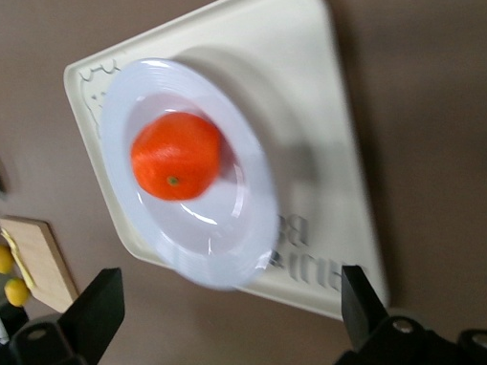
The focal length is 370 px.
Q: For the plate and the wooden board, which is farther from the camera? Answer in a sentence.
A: As for the plate and the wooden board, the farther away is the wooden board.
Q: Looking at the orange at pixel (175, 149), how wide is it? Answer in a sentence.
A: The span of the orange at pixel (175, 149) from edge to edge is 0.070 m.
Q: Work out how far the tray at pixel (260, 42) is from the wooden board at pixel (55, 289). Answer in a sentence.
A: A straight line from the tray at pixel (260, 42) to the wooden board at pixel (55, 289) would be 0.833 m long.
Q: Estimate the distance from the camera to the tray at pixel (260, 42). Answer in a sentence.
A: In camera coordinates, the tray at pixel (260, 42) has a depth of 0.271 m.
